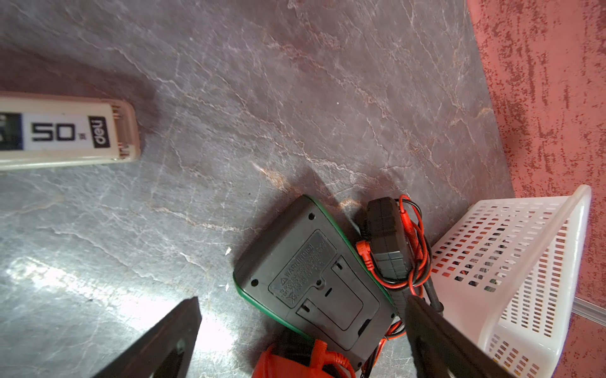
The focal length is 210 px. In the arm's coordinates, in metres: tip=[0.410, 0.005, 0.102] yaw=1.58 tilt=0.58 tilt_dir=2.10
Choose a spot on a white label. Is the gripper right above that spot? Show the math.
White label: at (55, 131)
Going straight down, the gripper lands at: (246, 235)
Offset right in the picture ≈ -0.083 m
Offset up in the picture ≈ 0.073 m
Picture right, in the arm's axes = (cos(yaw), sin(yaw)) = (cos(1.58), sin(1.58)) = (-0.009, 1.000)
Picture up, in the arm's axes = (-sin(yaw), cos(yaw)) = (-1.000, -0.009)
Move = offset right · picture right + offset up · picture up = -0.083 · (-0.009, 1.000) + 0.073 · (-1.000, -0.009) = (-0.072, -0.084) m
New position = tip + move = (0.410, 0.005) + (-0.072, -0.084) = (0.338, -0.079) m
Length of the move = √((-0.072)² + (-0.084)²) = 0.111 m
Lined up (within 0.02 m)? 0.111 ≥ 0.02, so no
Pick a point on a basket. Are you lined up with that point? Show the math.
Basket: at (508, 255)
Going straight down, the gripper lands at: (246, 235)
Offset right in the picture ≈ 0.251 m
Offset up in the picture ≈ -0.043 m
Picture right, in the arm's axes = (cos(yaw), sin(yaw)) = (cos(1.58), sin(1.58)) = (-0.009, 1.000)
Picture up, in the arm's axes = (-sin(yaw), cos(yaw)) = (-1.000, -0.009)
Move = offset right · picture right + offset up · picture up = 0.251 · (-0.009, 1.000) + (-0.043) · (-1.000, -0.009) = (0.041, 0.251) m
New position = tip + move = (0.410, 0.005) + (0.041, 0.251) = (0.451, 0.256) m
Length of the move = √(0.041² + 0.251²) = 0.254 m
Lined up (within 0.02 m)? 0.254 ≥ 0.02, so no
